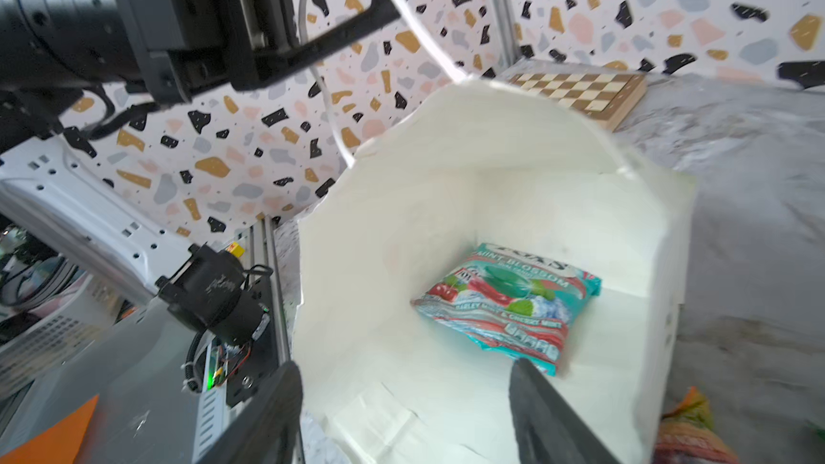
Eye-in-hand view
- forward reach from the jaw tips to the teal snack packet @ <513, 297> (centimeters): 16.0
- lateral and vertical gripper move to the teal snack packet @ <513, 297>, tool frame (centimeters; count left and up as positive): (-9.6, -12.1)
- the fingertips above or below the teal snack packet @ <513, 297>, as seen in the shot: below
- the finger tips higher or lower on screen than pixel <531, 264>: lower
